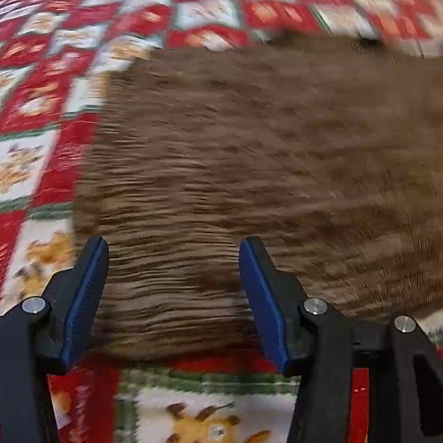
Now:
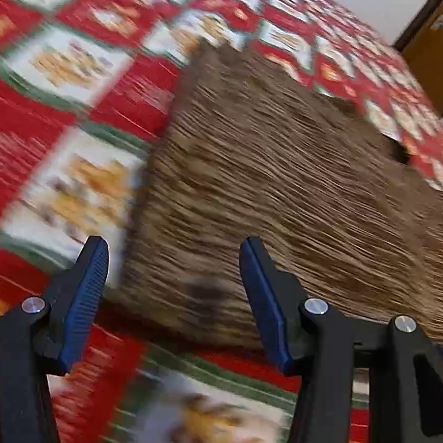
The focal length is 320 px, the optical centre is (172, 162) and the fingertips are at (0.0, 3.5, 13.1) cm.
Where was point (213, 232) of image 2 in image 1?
[141, 254]
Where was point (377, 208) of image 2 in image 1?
[343, 127]
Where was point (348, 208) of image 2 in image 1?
[299, 149]
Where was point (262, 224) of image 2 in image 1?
[186, 225]
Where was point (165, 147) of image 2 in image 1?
[80, 202]
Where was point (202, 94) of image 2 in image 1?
[103, 133]
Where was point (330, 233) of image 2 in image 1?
[281, 191]
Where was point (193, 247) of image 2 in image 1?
[129, 276]
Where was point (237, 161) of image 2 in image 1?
[144, 179]
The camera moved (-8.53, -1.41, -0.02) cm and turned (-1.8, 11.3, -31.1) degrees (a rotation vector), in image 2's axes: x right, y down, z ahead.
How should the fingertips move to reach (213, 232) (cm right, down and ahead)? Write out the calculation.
Same point in image 1: (141, 254)
Lens distortion: small
With the camera's turn undone = (141, 254) rotated by (1.8, -11.3, 31.1) degrees = (35, 201)
Disparity in x = 35 - 213 = -178 px
Pixels from centre = 35 - 172 = -137 px
Depth = (focal length * move right - pixels from centre * move ahead) / disparity = (320 * (-8.53) - (-137) * (-0.02)) / (-178) = (-2729.6 - 2.74) / (-178) = -2732.34 / (-178) = 15.4 cm
Right of the camera = (x - centre x) * depth / focal length = (213 - 172) * 15.4 / 320 = 2.0 cm
Down from the camera = (y - centre y) * depth / focal length = (232 - 162) * 15.4 / 320 = 3.4 cm
From the fingertips = (right, down, depth) - fingertips = (2.0, 3.4, 15.4) - (0.0, 3.5, 13.1) = (2.0, -0.1, 2.3) cm
Would the fingertips close on that exact spot? no
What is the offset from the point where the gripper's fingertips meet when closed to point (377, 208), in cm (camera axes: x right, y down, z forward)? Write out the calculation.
Same point in image 1: (343, 127)
Lens distortion: too large to triangulate
Estimated depth: about 21.5 cm
Right of the camera: about 16.3 cm
Down from the camera: about 3.7 cm
From the fingertips = (right, down, depth) - fingertips = (16.3, 3.7, 21.5) - (0.0, 3.5, 13.1) = (16.3, 0.2, 8.4) cm
Would the fingertips close on that exact spot? no
